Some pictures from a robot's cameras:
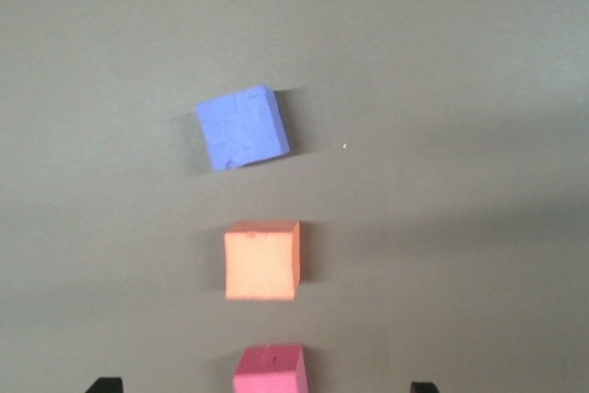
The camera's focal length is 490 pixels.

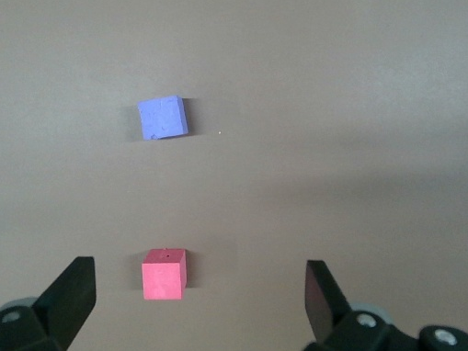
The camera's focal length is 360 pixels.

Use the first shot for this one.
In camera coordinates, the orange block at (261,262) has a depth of 428 millimetres.
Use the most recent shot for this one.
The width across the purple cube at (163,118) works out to 69 millimetres.
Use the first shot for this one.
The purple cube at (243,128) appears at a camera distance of 406 millimetres.
